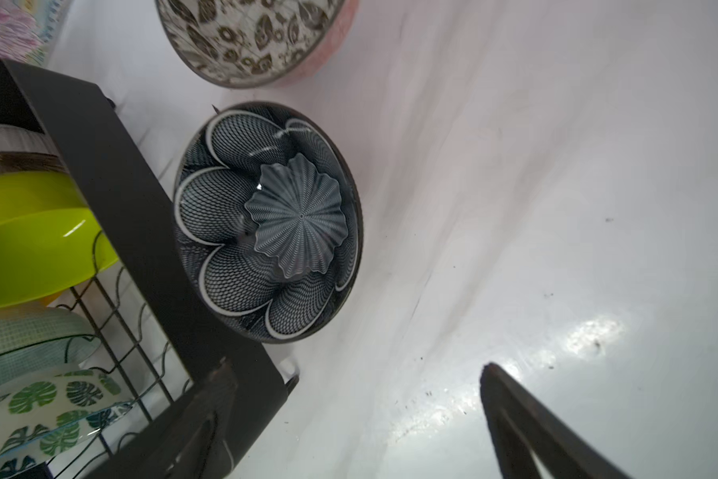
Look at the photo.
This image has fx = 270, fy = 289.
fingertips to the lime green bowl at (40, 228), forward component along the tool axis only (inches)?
5.1 inches
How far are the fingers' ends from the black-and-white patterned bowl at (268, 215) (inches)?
4.8 inches
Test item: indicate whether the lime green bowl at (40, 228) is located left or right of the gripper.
Left
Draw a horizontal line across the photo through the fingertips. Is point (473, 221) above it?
Yes
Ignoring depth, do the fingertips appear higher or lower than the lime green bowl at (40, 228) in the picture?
Lower
